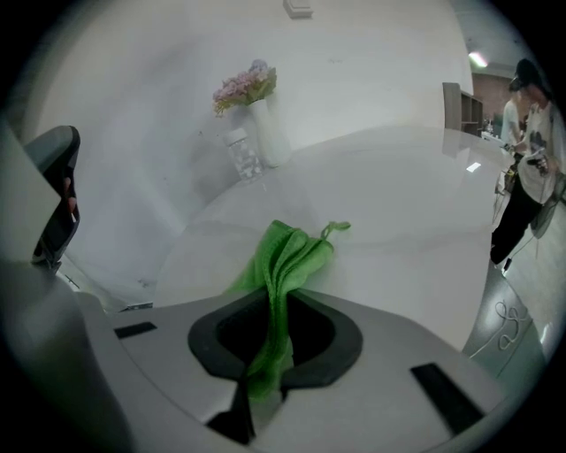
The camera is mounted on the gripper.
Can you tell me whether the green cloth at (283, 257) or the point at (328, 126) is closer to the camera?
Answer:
the green cloth at (283, 257)
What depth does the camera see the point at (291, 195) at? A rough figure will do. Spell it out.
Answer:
twenty-four centimetres
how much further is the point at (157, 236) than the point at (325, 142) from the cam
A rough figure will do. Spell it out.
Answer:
fourteen centimetres
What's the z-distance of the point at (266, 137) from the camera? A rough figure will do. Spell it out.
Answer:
thirty-five centimetres
